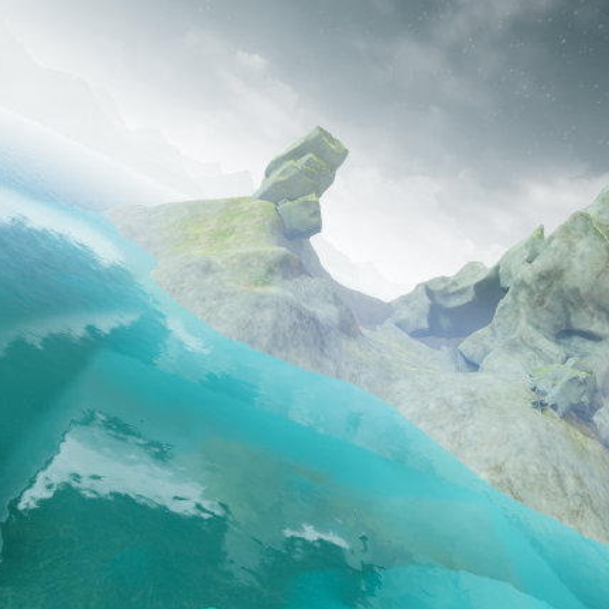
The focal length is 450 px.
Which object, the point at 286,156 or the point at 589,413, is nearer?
the point at 589,413

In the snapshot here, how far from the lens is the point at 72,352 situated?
33790 millimetres

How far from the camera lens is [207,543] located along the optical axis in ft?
83.5

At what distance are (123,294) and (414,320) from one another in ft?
138

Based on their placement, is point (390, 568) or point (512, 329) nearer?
point (390, 568)

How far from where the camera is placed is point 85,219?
63.6 metres

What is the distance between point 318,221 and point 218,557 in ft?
167

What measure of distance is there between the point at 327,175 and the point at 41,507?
5976 centimetres

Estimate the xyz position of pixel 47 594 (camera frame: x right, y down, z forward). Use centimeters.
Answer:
(-971, 1097, 1605)

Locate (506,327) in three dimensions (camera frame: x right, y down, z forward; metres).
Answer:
(24.27, 2.96, 54.87)

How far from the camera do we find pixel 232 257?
4814 centimetres

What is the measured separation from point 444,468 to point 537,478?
7.42 m

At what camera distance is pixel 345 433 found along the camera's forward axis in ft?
118

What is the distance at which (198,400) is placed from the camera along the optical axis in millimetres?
33113

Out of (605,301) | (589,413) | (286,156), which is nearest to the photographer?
(589,413)

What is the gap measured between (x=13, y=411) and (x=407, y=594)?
26140 mm

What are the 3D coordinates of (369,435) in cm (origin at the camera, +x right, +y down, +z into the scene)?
(568, 1165, 3894)

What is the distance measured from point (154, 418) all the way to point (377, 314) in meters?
48.7

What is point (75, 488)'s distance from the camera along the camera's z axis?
22.7 m

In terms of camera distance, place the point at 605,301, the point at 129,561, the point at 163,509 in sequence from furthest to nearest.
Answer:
the point at 605,301
the point at 163,509
the point at 129,561

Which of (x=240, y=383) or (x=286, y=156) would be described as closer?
(x=240, y=383)

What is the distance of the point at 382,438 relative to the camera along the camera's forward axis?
39.5 m

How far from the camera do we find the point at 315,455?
3342cm
